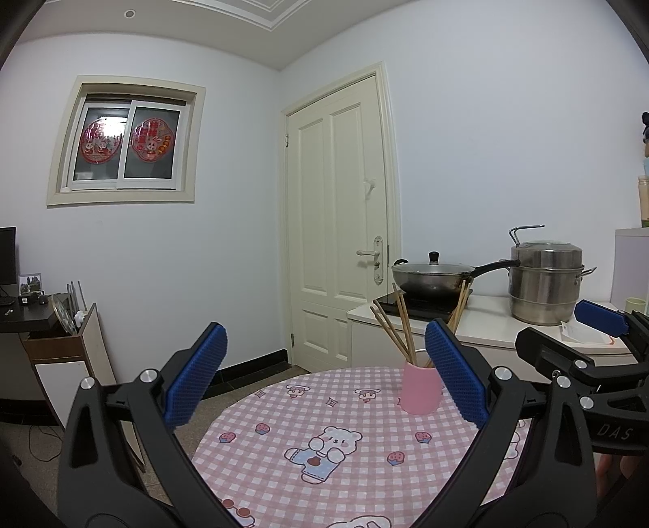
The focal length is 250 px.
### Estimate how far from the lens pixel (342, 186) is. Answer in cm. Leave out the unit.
143.0

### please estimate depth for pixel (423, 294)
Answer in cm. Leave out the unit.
77.5

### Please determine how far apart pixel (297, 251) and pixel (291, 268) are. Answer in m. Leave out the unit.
0.142

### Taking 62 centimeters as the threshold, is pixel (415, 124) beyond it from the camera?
Yes

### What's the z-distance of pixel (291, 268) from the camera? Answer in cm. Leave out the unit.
179.0

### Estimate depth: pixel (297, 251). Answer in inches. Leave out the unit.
68.3

